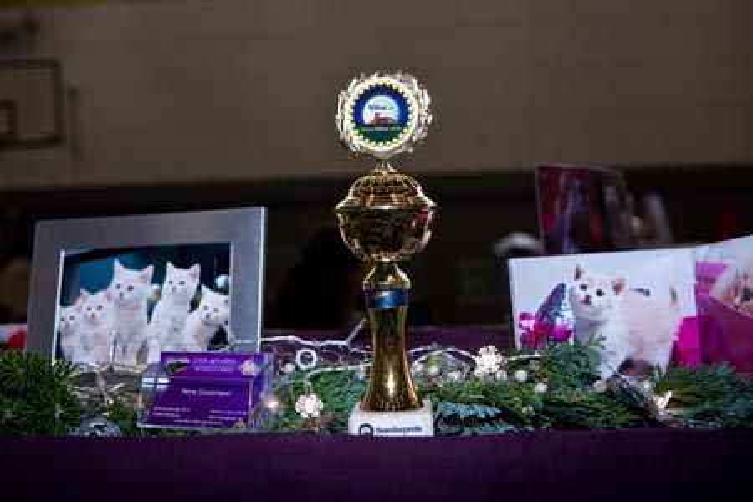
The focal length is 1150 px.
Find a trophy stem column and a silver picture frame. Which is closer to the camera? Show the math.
Trophy stem column: pixel (389, 342), depth ≈ 82.7 cm
Silver picture frame: pixel (151, 238), depth ≈ 98.9 cm
Compare the depths: 82.7 < 98.9
Answer: trophy stem column
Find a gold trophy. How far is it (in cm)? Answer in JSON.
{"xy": [385, 240], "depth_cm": 82.3}
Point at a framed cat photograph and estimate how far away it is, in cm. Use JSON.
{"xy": [148, 285], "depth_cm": 97.6}
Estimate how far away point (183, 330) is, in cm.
95.9
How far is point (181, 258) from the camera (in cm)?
97.4
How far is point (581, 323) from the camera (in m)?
0.940
